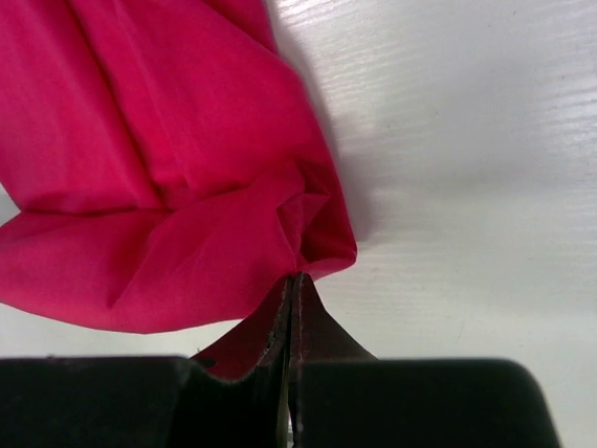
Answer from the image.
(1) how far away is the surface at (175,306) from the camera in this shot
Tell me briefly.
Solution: Looks like 172 mm.
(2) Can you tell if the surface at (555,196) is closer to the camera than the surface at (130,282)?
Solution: Yes
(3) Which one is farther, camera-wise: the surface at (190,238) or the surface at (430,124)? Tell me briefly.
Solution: The surface at (190,238), by depth.
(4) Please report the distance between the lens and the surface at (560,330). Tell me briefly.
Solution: Around 179 mm.
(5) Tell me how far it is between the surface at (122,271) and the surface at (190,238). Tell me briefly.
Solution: approx 43 mm
